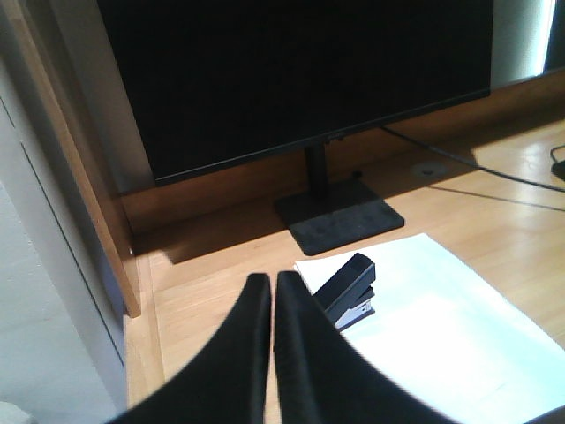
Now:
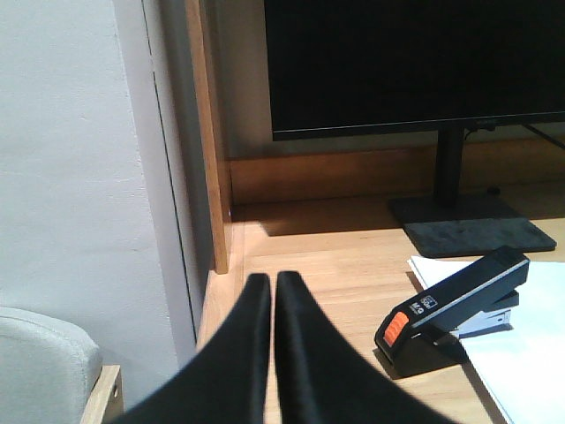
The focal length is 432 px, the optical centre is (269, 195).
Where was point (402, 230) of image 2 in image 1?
[288, 231]
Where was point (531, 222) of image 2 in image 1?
[386, 201]
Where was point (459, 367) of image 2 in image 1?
hidden
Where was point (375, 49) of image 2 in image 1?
[231, 94]
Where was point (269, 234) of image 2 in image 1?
[173, 262]
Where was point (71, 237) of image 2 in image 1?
out of view
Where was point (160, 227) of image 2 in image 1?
[65, 291]
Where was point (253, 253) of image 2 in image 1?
[162, 287]
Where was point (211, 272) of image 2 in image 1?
[125, 317]
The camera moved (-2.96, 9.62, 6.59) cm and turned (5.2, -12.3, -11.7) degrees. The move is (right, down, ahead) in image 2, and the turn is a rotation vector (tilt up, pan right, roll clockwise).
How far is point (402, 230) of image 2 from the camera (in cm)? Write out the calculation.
Same point in image 1: (288, 231)
Lens distortion: small
Corrected for the turn = (288, 231) rotated by (-5.2, 12.3, 11.7) degrees = (371, 286)
Parallax in y = 286 - 230 = 56 px
Pixels from centre = 286 - 195 = 91 px
Depth = (focal length · move down - pixels from centre · move ahead) / parallax = (432 · 9.62 - 91 · 6.59) / 56 = (4155.84 - 599.69) / 56 = 3556.15 / 56 = 63.5 cm
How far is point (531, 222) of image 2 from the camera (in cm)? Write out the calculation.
Same point in image 1: (386, 201)
Lens distortion: small
Corrected for the turn = (386, 201) rotated by (-5.2, 12.3, 11.7) degrees = (486, 279)
Parallax in y = 279 - 222 = 57 px
Pixels from centre = 279 - 195 = 84 px
Depth = (focal length · move down - pixels from centre · move ahead) / parallax = (432 · 9.62 - 84 · 6.59) / 57 = (4155.84 - 553.56) / 57 = 3602.28 / 57 = 63.2 cm
